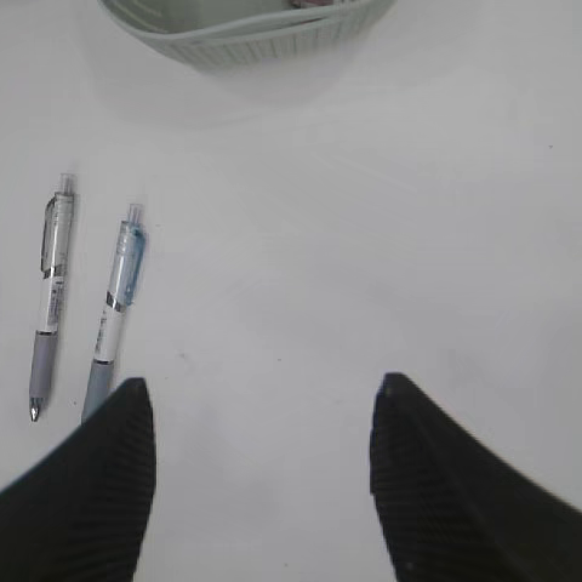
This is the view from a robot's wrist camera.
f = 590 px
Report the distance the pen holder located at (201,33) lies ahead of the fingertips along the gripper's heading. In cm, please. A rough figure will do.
17

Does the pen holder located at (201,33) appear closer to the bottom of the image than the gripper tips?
no

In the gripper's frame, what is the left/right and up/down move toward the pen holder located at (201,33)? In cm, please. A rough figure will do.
left: 2, up: 6

